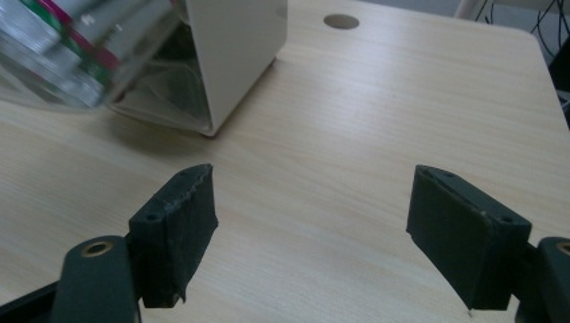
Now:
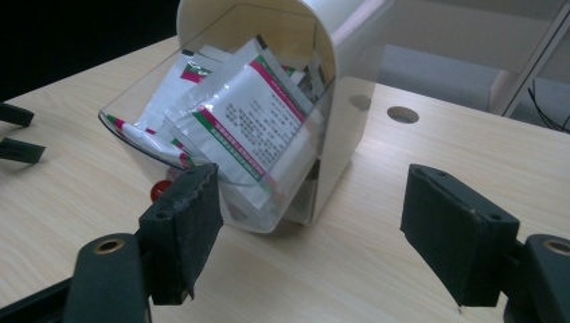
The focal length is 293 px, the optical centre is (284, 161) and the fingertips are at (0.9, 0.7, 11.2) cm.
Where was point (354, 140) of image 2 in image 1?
[274, 44]
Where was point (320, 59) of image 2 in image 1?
out of view
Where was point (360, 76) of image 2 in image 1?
out of view
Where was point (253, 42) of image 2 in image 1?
out of view
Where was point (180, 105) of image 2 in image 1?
out of view
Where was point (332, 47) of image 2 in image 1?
out of view
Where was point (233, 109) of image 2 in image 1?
out of view
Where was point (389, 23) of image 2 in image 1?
out of view
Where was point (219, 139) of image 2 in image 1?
out of view
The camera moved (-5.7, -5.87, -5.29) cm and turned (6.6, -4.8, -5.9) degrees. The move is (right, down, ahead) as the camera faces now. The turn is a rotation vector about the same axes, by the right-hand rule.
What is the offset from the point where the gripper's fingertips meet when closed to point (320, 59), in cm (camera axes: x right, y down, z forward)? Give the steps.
Same point in image 1: out of view, so can't triangulate
Depth ≈ 18.0 cm
Right of the camera = (x - centre x) * depth / focal length = (320 - 284) * 18.0 / 293 = 2.2 cm
Down from the camera = (y - centre y) * depth / focal length = (59 - 161) * 18.0 / 293 = -6.3 cm
From the fingertips = (right, down, depth) - fingertips = (2.2, -6.3, 18.0) - (0.9, 0.7, 11.2) = (1.3, -7.0, 6.8) cm
Between the fingers? no
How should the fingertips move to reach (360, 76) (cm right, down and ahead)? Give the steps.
Same point in image 1: out of view, so can't triangulate
Depth ≈ 22.9 cm
Right of the camera = (x - centre x) * depth / focal length = (360 - 284) * 22.9 / 293 = 5.9 cm
Down from the camera = (y - centre y) * depth / focal length = (76 - 161) * 22.9 / 293 = -6.6 cm
From the fingertips = (right, down, depth) - fingertips = (5.9, -6.6, 22.9) - (0.9, 0.7, 11.2) = (5.0, -7.3, 11.7) cm
Between the fingers? no
